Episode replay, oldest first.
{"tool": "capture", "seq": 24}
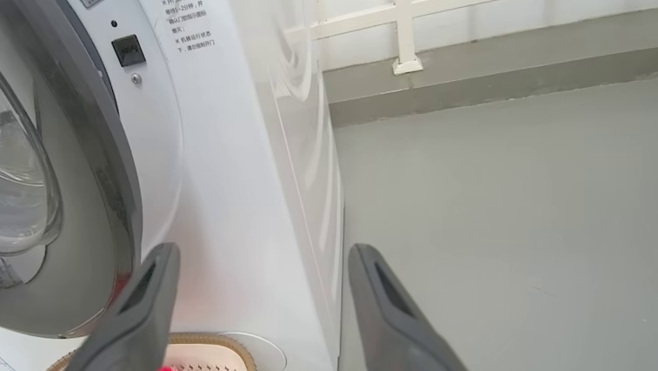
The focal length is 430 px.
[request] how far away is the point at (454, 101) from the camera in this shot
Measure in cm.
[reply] Depth: 106.4 cm.
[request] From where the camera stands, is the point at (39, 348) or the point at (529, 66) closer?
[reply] Going with the point at (39, 348).
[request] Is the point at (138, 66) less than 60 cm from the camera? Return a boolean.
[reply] true
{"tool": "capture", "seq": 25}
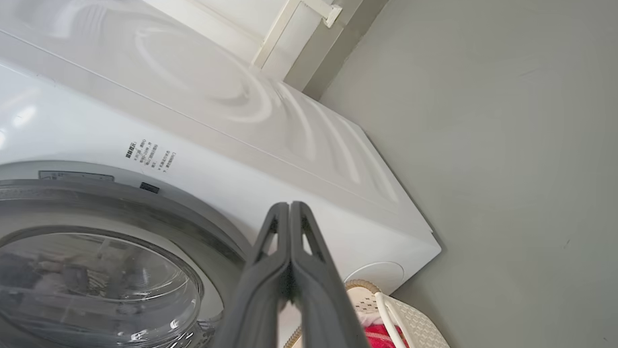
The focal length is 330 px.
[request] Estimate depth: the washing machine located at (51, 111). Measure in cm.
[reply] It's about 29.1 cm away.
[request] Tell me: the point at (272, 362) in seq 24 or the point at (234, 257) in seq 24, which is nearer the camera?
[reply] Going with the point at (234, 257) in seq 24.
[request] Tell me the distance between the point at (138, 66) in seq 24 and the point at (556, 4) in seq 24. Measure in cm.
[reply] I'd say 112.9 cm.
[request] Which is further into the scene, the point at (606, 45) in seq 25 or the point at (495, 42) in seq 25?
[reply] My answer is the point at (495, 42) in seq 25.
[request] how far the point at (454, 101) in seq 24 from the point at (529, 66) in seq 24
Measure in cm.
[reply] 16.5 cm or so.
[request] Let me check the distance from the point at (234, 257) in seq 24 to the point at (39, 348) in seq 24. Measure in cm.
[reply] About 37.4 cm apart.
